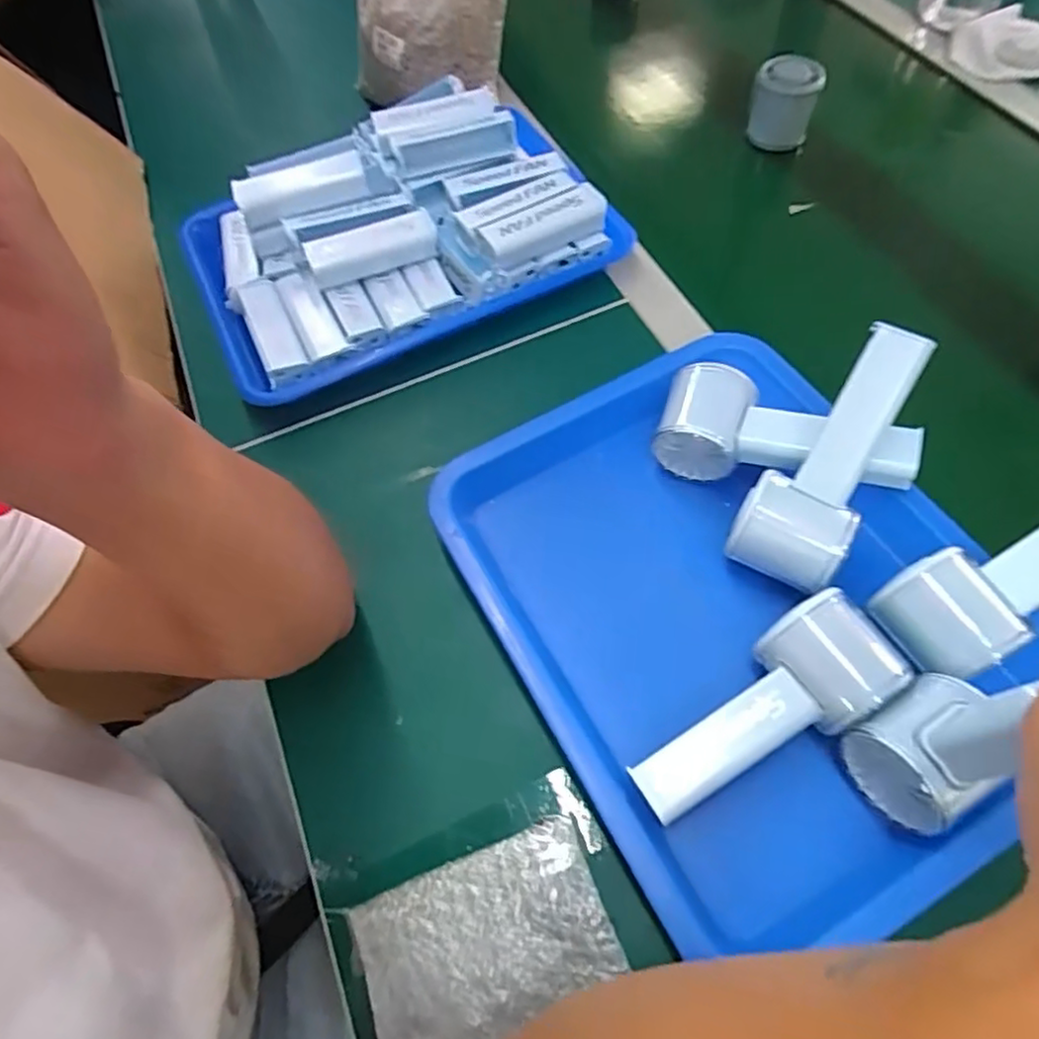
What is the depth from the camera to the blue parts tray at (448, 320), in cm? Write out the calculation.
Edges: (228, 369), (620, 212)
Real span across the line of sight ≈ 35.3 cm
Span in the image = sqrt((620 - 228)^2 + (369 - 212)^2) = 422 px
Focal length ≈ 660 px
Distance from the camera = focal length * real span / span in the image = 660 * 35.3 / 422 = 55.2 cm
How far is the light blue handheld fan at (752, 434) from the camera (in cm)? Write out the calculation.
Edges: (664, 406), (910, 487)
Real span across the line of sight ≈ 16.6 cm
Span in the image = sqrt((910 - 664)^2 + (487 - 406)^2) = 259 px
Distance from the camera = focal length * real span / span in the image = 660 * 16.6 / 259 = 42.3 cm
